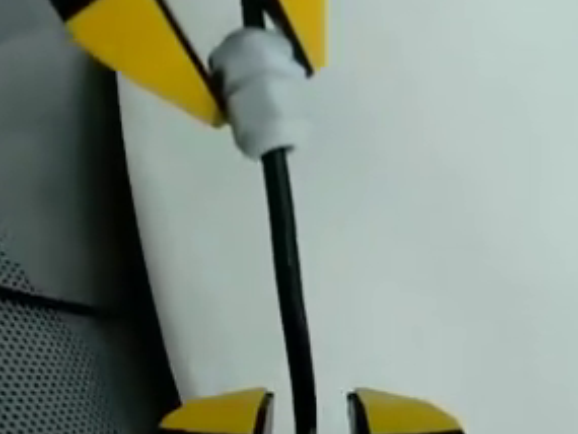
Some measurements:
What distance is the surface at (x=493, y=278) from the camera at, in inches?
8.8 in
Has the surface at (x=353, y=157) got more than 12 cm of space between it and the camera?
Yep
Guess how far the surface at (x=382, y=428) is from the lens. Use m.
0.085 m
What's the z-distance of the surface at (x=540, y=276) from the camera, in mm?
230 mm
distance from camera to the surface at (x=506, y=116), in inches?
11.0 in
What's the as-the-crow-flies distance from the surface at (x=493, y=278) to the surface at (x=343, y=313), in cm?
9.3 cm
